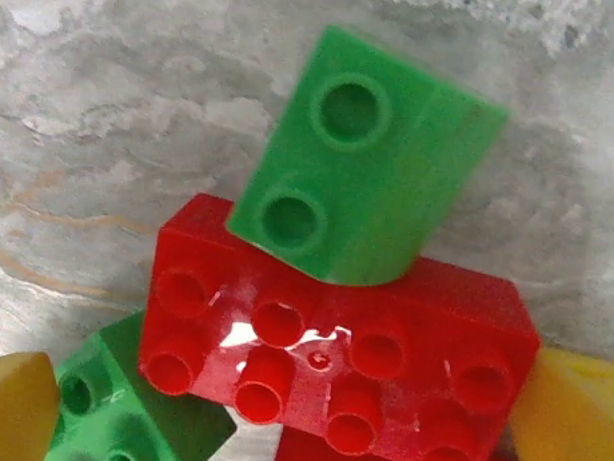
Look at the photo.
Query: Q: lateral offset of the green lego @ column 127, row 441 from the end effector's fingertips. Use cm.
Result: 3.0 centimetres to the left.
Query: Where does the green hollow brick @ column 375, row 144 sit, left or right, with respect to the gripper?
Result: Right, that's it.
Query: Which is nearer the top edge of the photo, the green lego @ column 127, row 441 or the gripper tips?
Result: The gripper tips are closer to the top edge than the green lego @ column 127, row 441.
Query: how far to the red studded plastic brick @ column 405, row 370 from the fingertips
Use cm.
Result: My estimate: 2.3 centimetres.
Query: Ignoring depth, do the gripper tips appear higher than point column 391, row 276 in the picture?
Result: No.
